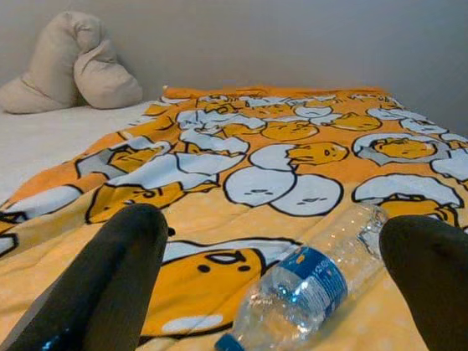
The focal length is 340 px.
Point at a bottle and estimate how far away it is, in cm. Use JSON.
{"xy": [298, 292], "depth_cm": 26.8}
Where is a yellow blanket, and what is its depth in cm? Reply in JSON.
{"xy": [246, 168], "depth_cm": 60.4}
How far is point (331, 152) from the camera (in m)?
0.660
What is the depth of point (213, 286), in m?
0.324
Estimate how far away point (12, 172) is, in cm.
66.6
